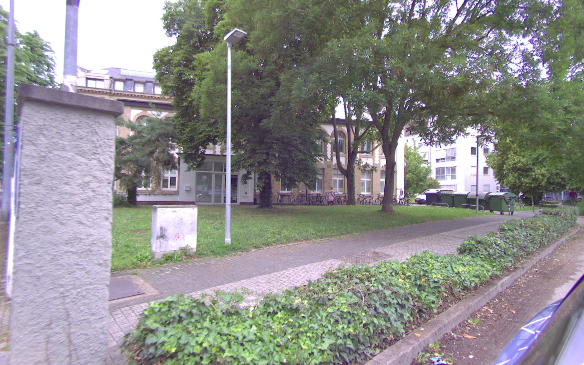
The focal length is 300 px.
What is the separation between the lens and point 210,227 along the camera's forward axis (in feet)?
30.7

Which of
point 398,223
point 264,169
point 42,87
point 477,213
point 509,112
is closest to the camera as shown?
point 42,87

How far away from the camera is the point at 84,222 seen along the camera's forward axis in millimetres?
9958

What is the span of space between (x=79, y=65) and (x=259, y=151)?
10315 mm

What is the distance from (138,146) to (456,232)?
1625 centimetres

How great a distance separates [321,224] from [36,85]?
952 cm

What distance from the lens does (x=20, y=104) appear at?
20.9 meters

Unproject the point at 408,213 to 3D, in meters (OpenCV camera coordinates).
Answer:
(6.42, 1.75, 16.17)

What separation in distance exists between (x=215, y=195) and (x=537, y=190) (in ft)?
121

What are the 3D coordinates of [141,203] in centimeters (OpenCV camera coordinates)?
(-1069, 169, 2199)

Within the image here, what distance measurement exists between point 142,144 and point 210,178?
307 inches

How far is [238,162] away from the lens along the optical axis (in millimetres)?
13343

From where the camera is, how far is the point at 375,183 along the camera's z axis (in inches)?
1138

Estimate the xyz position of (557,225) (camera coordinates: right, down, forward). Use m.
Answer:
(8.06, 1.32, 9.02)

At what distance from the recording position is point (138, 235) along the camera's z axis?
776cm

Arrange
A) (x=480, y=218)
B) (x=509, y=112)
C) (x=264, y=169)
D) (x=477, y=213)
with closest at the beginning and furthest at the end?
(x=509, y=112) → (x=264, y=169) → (x=480, y=218) → (x=477, y=213)

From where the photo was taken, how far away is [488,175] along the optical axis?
50648mm

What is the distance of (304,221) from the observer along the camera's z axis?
11017 mm

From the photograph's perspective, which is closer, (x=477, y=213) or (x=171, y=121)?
(x=477, y=213)

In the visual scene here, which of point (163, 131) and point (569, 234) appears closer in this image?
point (569, 234)

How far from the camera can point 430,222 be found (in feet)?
40.1

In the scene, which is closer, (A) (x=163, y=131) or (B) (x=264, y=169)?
(B) (x=264, y=169)

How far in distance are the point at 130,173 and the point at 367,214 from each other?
13.4 m
